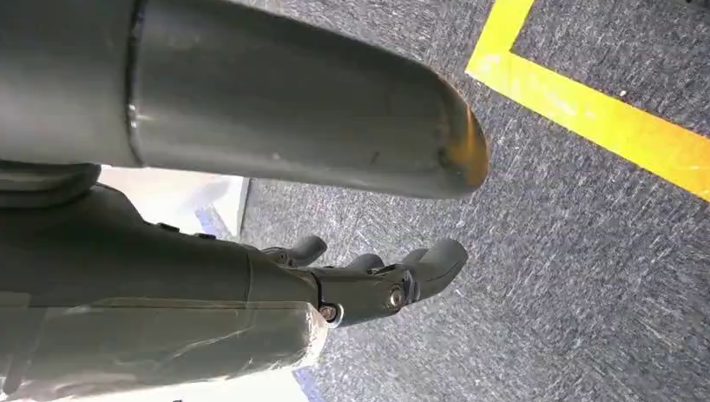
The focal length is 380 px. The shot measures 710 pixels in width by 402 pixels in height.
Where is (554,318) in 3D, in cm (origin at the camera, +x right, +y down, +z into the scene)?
(30.2, 17.8, 56.0)

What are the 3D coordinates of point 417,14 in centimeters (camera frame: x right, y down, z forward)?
(11.0, -32.6, 65.1)

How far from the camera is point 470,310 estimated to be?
26.39 inches

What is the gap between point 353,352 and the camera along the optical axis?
3.114 ft

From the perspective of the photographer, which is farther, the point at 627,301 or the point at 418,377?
the point at 418,377

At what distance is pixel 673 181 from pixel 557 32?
9.26 inches

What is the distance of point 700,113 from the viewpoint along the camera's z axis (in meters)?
0.404

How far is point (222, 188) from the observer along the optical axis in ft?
4.034

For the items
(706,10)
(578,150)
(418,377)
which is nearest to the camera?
(706,10)

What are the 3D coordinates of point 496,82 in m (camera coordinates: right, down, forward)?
(0.217, -0.181, 0.568)

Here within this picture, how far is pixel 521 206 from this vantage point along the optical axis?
22.37 inches

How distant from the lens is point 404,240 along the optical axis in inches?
29.56

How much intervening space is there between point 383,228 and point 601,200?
1.338 ft

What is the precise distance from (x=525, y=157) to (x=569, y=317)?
24.4 cm

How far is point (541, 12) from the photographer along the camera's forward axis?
0.504 m

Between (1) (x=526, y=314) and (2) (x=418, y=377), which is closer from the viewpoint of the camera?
(1) (x=526, y=314)

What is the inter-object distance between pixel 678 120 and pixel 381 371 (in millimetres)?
744

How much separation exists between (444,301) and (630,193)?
0.364 meters

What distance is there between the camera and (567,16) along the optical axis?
48.1 centimetres

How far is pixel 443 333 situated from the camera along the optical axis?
72.5 cm

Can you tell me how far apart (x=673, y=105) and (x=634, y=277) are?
215mm

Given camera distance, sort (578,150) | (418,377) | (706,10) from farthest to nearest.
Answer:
(418,377) → (578,150) → (706,10)

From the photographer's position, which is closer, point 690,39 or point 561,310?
point 690,39
